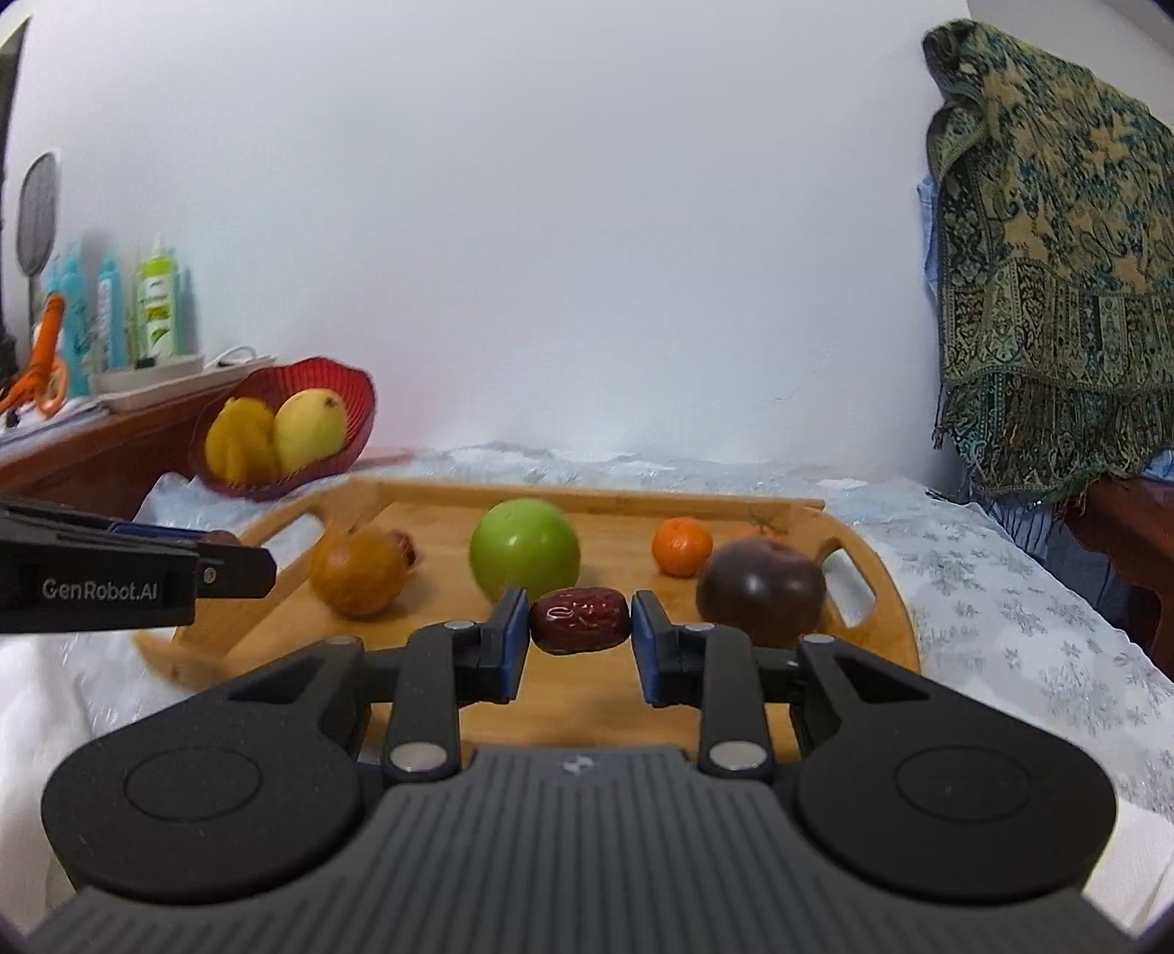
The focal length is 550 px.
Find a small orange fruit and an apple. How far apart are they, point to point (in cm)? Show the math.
Small orange fruit: pixel (682, 544), depth ≈ 30.9 cm
Apple: pixel (523, 544), depth ≈ 26.2 cm
Gap across the image ≈ 8.6 cm
Depth gap = 30.9 − 26.2 = 4.7 cm
Straight-line distance = √(gap across the image² + depth gap²) = √(8.6² + 4.7²) = 9.8 cm
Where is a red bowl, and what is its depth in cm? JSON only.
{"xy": [283, 382], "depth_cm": 58.6}
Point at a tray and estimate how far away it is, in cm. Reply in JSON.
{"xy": [580, 700], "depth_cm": 21.8}
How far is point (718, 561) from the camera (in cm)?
25.2
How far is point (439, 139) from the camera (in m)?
0.607
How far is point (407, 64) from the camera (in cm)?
57.4
